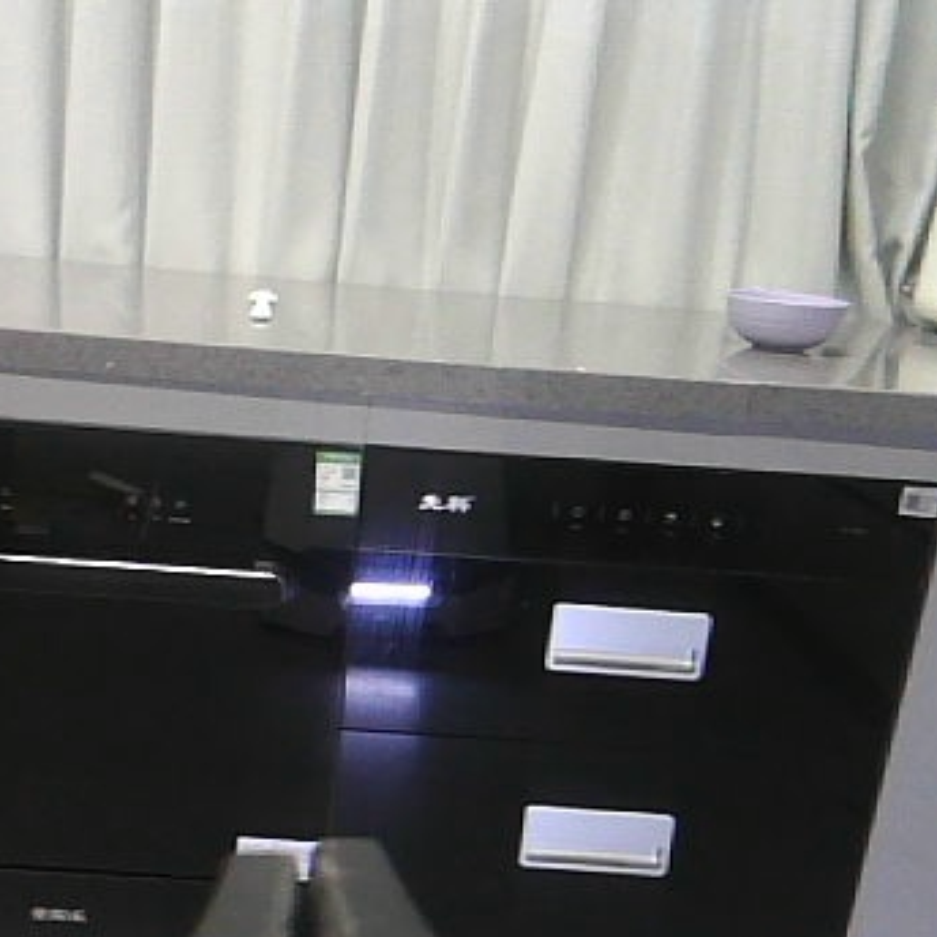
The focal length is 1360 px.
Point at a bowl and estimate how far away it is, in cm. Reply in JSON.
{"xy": [788, 320], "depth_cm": 148.3}
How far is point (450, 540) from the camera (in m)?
1.373
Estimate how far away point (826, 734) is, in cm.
144.7
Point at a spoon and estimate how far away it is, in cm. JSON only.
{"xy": [262, 292], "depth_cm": 159.7}
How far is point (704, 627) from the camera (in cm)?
140.7
